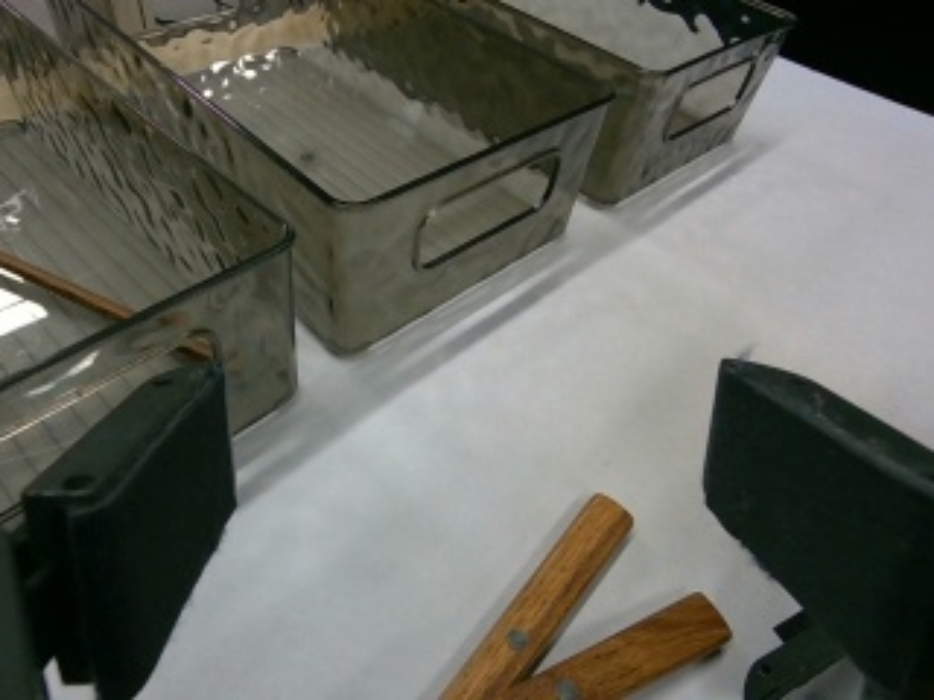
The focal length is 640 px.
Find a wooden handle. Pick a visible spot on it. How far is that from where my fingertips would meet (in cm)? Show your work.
Where the fingertips would meet: pixel (473, 392), depth ≈ 11.4 cm
Wooden handle: pixel (518, 643), depth ≈ 18.2 cm
Forward = object depth - fingertip depth = 18.2 - 11.4 = 6.8 cm
Right of the fingertips ≈ 1.9 cm
Down from the fingertips ≈ 7.7 cm
Distance = √(forward² + right² + down²) = √(6.8² + 1.9² + 7.7²) = 10.4 cm
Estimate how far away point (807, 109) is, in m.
0.458
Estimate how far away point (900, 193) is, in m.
0.392
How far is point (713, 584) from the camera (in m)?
0.209
